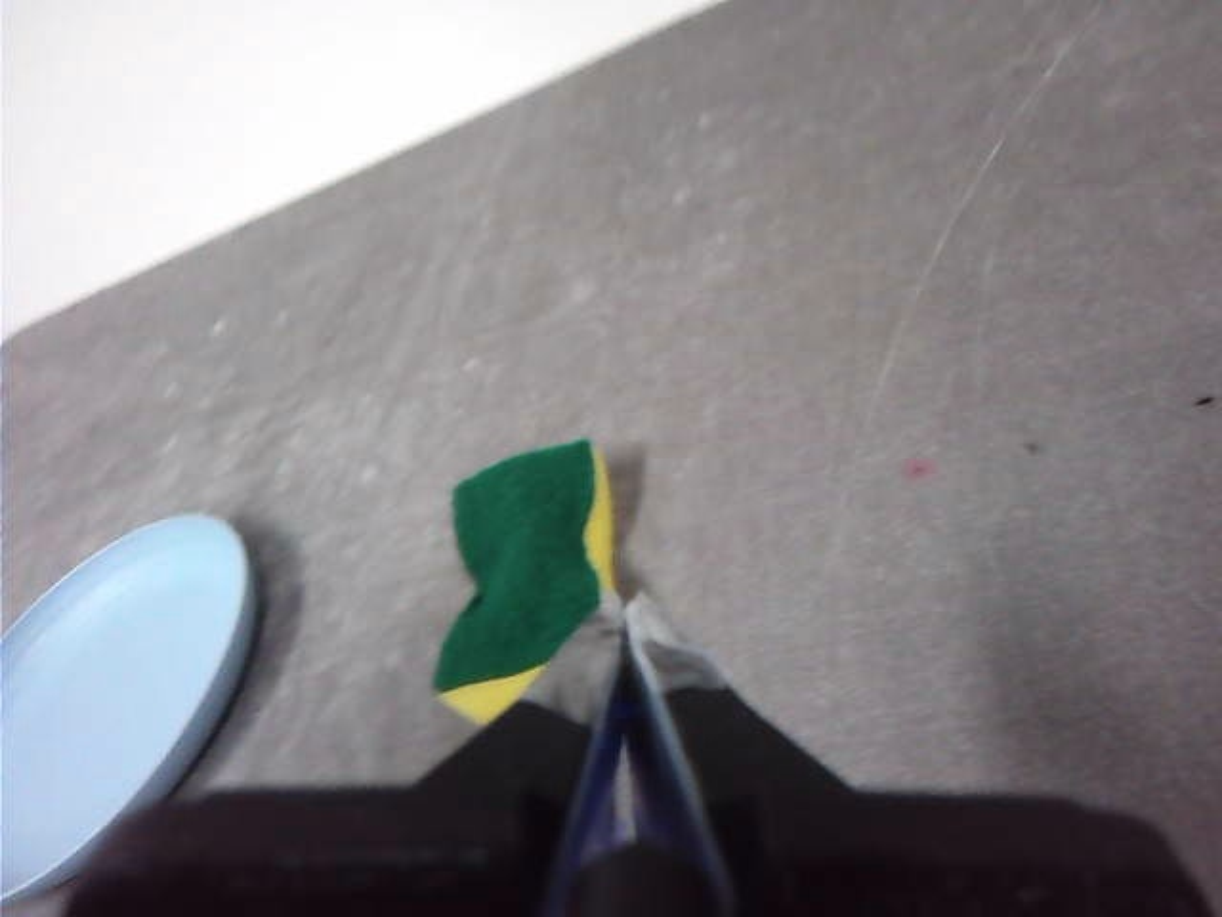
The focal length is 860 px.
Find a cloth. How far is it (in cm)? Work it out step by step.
Position in the image: (526, 570)
Edges: (469, 576), (616, 591)
Size in the image = sqrt((616 - 469)^2 + (591 - 576)^2) = 148 px
Physical size ≈ 5.8 cm
Depth = focal length * physical size / size in the image = 860 * 5.8 / 148 = 33.7 cm
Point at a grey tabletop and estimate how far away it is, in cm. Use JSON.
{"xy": [955, 287], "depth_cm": 35.9}
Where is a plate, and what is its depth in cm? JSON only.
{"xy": [115, 677], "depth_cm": 43.6}
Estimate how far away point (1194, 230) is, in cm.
32.4
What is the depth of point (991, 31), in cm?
47.4
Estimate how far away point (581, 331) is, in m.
0.464
